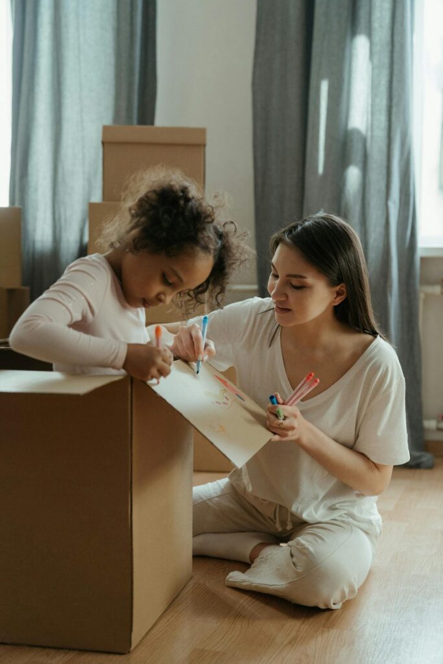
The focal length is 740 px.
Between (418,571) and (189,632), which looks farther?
(418,571)

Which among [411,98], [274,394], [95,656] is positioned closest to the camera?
[95,656]

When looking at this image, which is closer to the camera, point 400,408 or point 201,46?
point 400,408

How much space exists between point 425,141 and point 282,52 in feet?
1.98

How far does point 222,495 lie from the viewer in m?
1.60

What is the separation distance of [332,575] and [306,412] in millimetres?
306

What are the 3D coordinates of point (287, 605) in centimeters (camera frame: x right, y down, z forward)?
(12, 50, 134)

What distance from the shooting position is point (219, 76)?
8.86 feet

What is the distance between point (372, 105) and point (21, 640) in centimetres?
204

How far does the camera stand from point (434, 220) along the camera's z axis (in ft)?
8.79

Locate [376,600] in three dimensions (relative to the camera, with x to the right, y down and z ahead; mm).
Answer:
(289, 502, 1376)

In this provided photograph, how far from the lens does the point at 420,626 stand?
4.15ft

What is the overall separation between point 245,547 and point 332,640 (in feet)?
1.14

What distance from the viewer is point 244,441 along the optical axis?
3.61 feet

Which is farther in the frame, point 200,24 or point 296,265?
point 200,24

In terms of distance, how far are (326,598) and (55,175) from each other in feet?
6.23

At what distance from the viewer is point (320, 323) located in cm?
149

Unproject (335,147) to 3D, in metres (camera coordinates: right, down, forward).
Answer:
(0.39, -0.63, 2.53)

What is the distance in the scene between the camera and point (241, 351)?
1.56 metres

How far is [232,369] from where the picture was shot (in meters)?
2.25

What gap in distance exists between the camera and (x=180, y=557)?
1.36 meters

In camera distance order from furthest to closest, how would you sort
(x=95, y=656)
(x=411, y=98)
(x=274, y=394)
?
(x=411, y=98)
(x=274, y=394)
(x=95, y=656)

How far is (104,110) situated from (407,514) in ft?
5.66
